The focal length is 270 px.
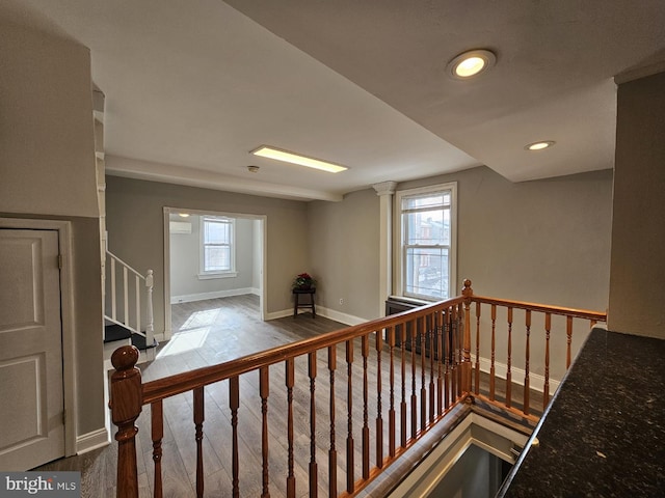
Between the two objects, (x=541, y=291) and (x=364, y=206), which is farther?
(x=364, y=206)

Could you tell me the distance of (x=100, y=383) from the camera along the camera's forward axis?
187cm

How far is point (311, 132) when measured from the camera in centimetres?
233

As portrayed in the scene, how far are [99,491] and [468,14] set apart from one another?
2.97m

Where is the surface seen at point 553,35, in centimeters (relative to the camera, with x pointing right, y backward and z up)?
(76, -94, 74)

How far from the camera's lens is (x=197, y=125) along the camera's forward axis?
87.0 inches

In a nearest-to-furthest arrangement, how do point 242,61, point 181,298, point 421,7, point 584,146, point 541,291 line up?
point 421,7, point 242,61, point 584,146, point 541,291, point 181,298

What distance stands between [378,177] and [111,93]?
10.1ft

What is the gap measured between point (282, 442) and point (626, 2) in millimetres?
2830

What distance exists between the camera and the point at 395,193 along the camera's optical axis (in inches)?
169

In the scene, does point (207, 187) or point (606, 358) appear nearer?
point (606, 358)

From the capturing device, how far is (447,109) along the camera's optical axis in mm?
1428

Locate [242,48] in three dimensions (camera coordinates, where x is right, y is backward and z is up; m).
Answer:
(-0.44, -1.34, 0.99)

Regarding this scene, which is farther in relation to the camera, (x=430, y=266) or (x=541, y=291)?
(x=430, y=266)

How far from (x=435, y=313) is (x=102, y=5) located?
2.49 meters

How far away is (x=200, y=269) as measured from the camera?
710cm

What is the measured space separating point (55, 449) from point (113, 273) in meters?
1.89

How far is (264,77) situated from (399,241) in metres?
3.20

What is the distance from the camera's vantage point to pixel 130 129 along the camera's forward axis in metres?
2.29

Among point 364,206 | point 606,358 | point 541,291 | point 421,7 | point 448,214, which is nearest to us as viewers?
point 421,7

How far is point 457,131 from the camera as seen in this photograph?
1689mm

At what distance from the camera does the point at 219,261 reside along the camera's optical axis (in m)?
7.49

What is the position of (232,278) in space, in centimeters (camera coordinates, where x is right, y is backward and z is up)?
(-283, -766, -84)
